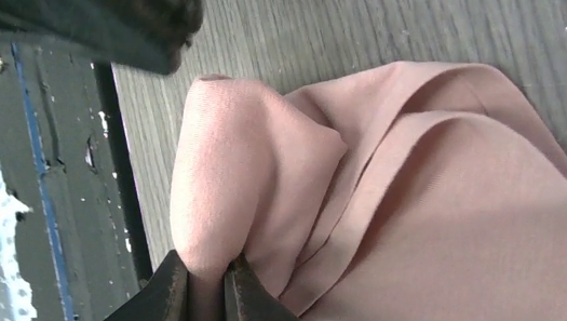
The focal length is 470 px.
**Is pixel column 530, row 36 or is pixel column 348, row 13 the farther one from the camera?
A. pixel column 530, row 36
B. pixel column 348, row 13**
B.

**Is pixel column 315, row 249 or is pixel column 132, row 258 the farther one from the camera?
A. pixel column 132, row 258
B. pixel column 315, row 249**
A.

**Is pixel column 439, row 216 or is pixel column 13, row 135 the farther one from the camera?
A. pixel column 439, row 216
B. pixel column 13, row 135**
B.

